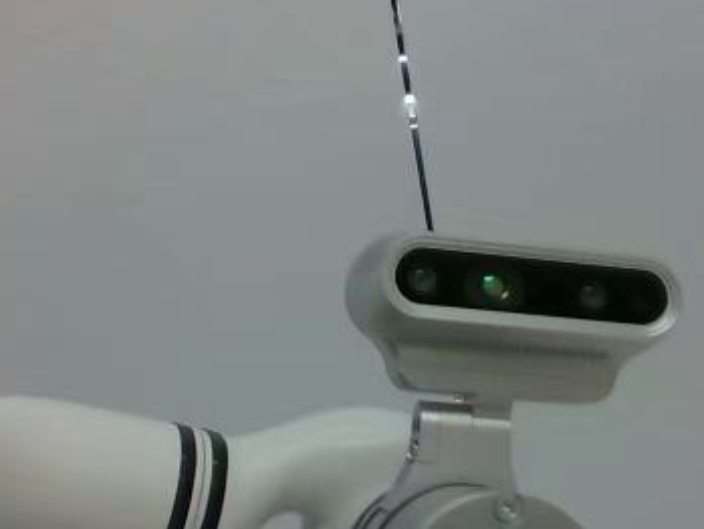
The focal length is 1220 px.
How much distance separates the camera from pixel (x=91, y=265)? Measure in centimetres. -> 77.9
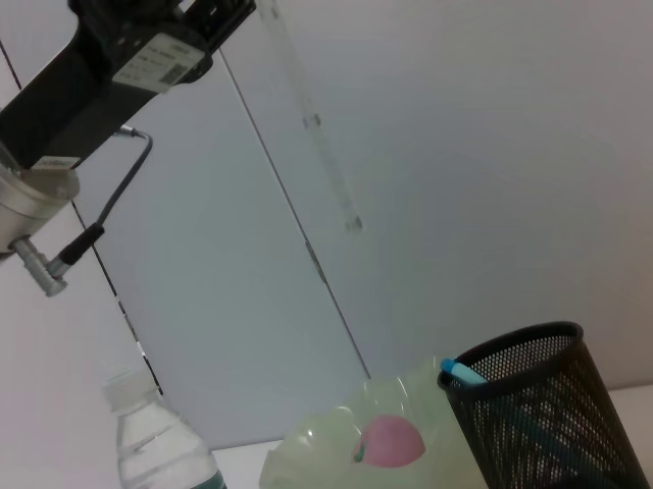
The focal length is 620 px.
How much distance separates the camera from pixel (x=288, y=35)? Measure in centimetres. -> 57.9
